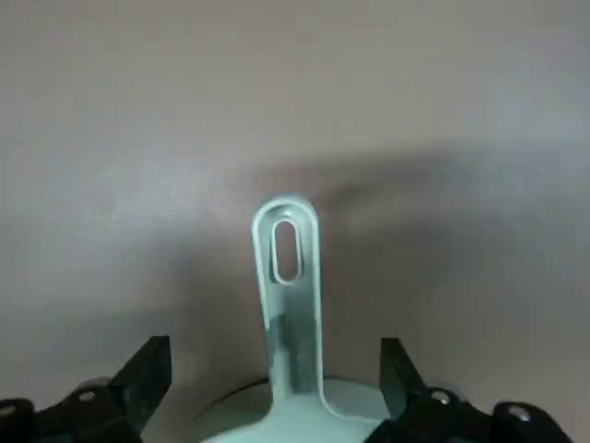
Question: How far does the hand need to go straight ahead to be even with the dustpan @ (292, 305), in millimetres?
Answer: about 37 mm

